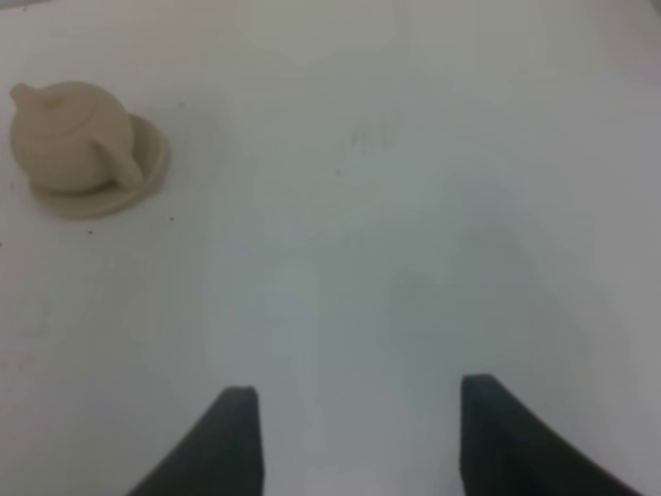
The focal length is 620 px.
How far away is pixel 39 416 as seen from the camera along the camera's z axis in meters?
0.391

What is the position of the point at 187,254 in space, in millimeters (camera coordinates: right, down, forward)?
(-102, 2, 451)

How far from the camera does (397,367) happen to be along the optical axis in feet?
1.198

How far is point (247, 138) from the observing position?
514mm

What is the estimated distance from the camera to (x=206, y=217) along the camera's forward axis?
18.50 inches

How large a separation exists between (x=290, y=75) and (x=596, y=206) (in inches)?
11.14

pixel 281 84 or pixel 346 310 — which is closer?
pixel 346 310

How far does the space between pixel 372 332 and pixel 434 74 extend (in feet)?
0.802

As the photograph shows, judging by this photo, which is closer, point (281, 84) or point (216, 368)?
point (216, 368)

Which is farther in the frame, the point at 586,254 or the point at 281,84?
the point at 281,84

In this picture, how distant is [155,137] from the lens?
494 millimetres

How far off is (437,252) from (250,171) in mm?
168

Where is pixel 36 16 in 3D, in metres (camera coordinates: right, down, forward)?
(-0.323, -0.261, 0.695)

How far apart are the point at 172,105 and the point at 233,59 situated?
0.248ft

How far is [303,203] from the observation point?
1.506ft

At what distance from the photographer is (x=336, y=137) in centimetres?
49.5

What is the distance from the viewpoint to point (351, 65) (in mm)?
546

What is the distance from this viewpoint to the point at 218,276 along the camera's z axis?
43.4 cm

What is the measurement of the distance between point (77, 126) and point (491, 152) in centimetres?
28.9

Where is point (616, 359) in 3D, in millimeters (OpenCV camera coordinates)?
(157, 58, 343)

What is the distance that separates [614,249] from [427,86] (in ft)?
0.675
